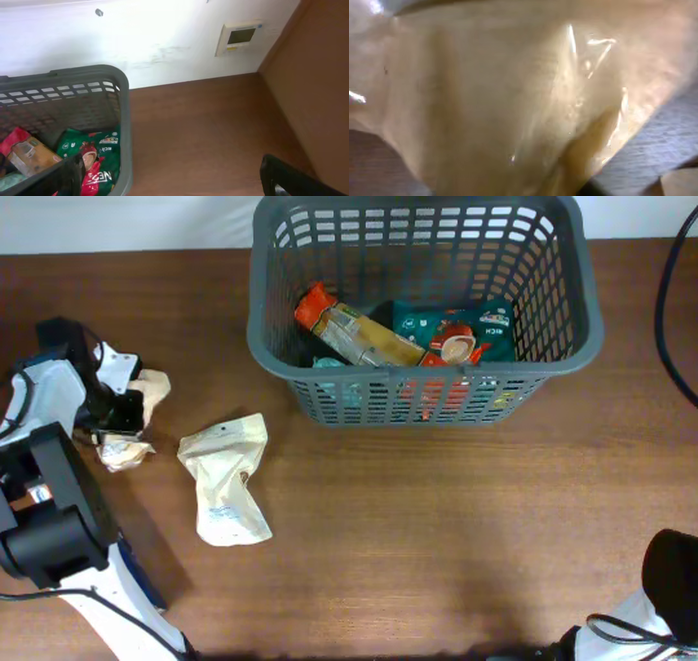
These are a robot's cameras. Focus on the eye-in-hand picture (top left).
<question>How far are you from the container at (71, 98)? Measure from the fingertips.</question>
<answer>About 0.448 metres</answer>
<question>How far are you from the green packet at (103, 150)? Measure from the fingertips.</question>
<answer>About 0.424 metres</answer>
